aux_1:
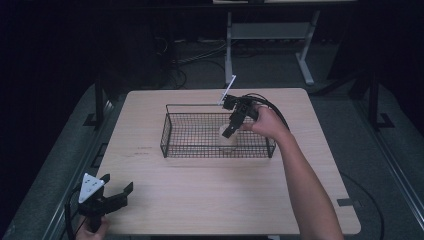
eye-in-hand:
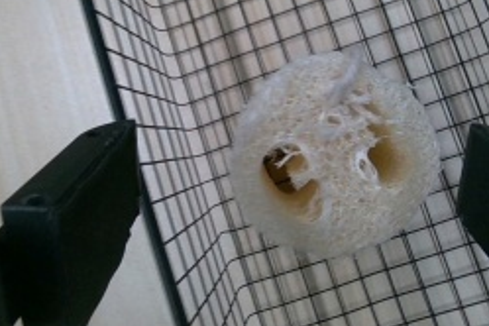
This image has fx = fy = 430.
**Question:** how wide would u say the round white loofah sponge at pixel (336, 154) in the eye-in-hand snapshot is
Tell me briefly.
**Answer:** Around 2.4 inches across.

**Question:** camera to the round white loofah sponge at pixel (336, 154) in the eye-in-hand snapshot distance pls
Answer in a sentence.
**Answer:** The depth is 5.0 inches.

